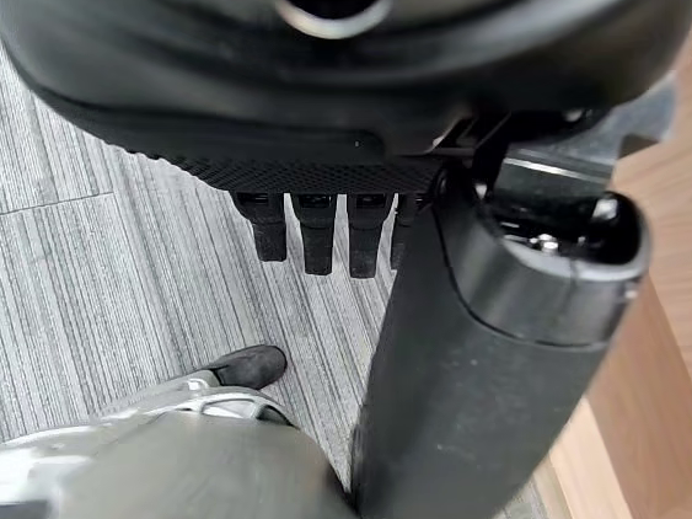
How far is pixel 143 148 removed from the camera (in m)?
0.066

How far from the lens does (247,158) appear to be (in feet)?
0.224

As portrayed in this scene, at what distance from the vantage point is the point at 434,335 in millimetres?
61

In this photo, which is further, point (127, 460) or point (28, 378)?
point (28, 378)

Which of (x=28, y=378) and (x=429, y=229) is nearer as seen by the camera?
(x=429, y=229)

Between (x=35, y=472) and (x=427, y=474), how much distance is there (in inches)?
4.49

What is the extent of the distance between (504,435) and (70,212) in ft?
2.071

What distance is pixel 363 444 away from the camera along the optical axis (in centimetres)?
8.6

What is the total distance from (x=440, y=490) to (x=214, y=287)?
1.678 ft

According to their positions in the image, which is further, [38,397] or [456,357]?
[38,397]

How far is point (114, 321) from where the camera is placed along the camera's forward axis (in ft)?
1.683

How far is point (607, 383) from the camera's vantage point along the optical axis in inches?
20.73

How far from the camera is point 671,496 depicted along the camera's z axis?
1.664 ft

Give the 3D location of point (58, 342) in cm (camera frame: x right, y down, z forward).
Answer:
(-38.1, 11.0, 49.7)

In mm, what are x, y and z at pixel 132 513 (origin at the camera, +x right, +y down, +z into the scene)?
(-52, 62, 91)

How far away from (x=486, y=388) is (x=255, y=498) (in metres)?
0.073

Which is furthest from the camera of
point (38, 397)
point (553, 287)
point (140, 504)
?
point (38, 397)

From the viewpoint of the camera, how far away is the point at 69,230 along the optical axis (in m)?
0.525

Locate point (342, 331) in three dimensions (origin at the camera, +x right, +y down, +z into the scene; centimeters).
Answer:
(-0.6, 10.9, 56.0)

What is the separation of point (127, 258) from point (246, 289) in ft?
0.556

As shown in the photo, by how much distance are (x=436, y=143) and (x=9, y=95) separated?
2.406 feet

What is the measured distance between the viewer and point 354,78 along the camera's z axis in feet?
0.161

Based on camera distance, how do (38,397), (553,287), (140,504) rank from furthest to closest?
(38,397), (140,504), (553,287)
